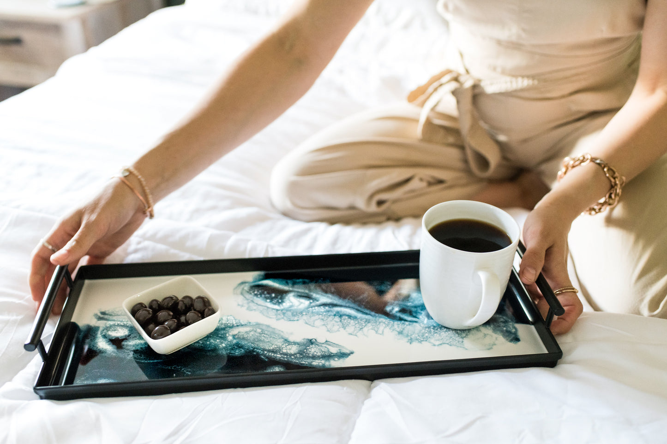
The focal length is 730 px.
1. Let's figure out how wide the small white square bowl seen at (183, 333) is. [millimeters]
roughly 72 millimeters
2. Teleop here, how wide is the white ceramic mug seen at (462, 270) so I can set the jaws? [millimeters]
82 millimeters wide.
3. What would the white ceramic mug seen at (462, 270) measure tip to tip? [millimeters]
I make the white ceramic mug seen at (462, 270) about 115 millimeters.
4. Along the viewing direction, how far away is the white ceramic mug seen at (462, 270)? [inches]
Somewhere near 25.5 inches.
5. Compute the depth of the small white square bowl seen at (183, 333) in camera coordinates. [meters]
Roughly 0.667 meters from the viewpoint.
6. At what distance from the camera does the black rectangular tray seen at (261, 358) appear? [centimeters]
About 67.2 centimeters.
